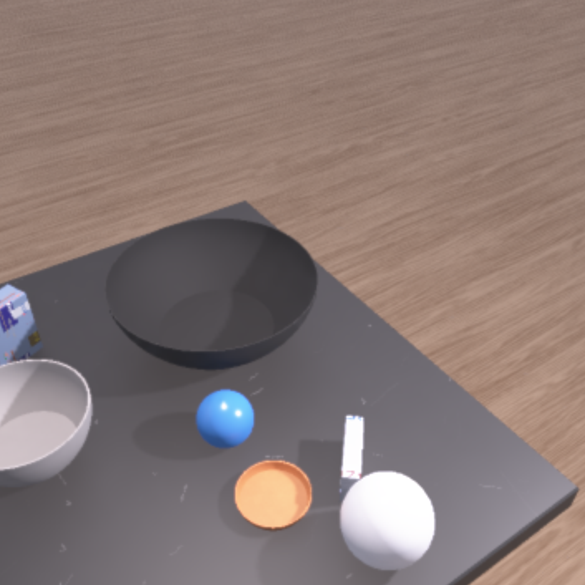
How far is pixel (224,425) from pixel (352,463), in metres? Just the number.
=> 0.106
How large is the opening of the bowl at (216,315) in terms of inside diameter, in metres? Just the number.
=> 0.196
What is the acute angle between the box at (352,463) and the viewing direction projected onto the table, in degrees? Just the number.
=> 6
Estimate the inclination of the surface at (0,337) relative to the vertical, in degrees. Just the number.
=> 0
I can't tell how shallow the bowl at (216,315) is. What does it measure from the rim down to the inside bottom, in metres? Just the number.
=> 0.064
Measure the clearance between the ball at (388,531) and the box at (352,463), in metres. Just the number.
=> 0.005
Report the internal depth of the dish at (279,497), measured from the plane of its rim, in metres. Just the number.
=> 0.008
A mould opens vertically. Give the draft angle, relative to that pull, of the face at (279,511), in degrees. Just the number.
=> 90
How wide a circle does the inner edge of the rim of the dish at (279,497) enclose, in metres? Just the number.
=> 0.058
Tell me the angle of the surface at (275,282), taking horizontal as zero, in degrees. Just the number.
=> 48
